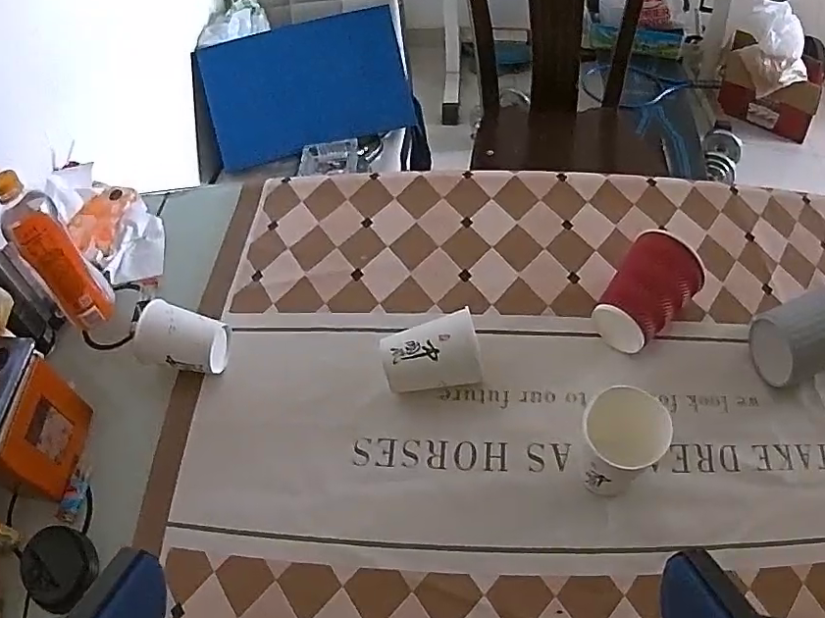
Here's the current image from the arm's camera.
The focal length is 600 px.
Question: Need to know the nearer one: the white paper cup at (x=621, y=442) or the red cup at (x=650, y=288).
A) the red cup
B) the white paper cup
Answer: B

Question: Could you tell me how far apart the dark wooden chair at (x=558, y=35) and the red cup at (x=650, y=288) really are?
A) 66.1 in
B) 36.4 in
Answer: B

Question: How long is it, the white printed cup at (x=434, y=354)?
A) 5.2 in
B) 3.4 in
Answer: B

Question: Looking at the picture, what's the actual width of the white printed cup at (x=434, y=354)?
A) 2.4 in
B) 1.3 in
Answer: A

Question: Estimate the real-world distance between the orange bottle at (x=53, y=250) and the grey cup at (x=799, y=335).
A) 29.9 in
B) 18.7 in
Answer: A

